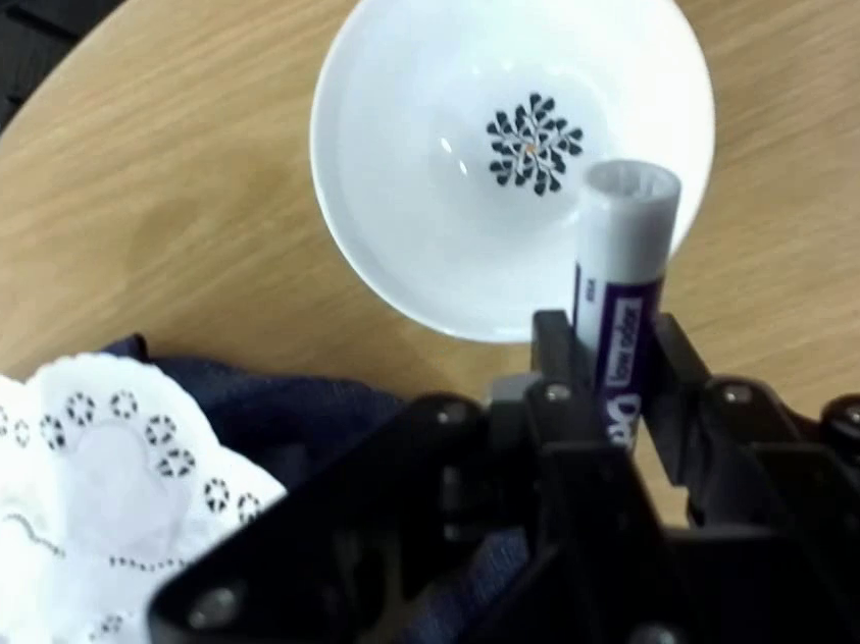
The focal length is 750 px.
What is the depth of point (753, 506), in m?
0.099
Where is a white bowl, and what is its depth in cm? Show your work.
Location: (516, 23)
Endpoints: (332, 232), (684, 16)
Size in the image = sqrt((684 - 332)^2 + (232 - 16)^2) = 413 px
Actual size ≈ 14.9 cm
Depth = focal length * actual size / size in the image = 750 * 14.9 / 413 = 27.1 cm
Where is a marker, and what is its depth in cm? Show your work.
Location: (629, 189)
Endpoints: (576, 295), (657, 309)
Size in the image = sqrt((657 - 576)^2 + (309 - 295)^2) = 82 px
Actual size ≈ 1.6 cm
Depth = focal length * actual size / size in the image = 750 * 1.6 / 82 = 14.6 cm
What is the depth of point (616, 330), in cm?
14.9
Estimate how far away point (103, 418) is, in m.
0.303
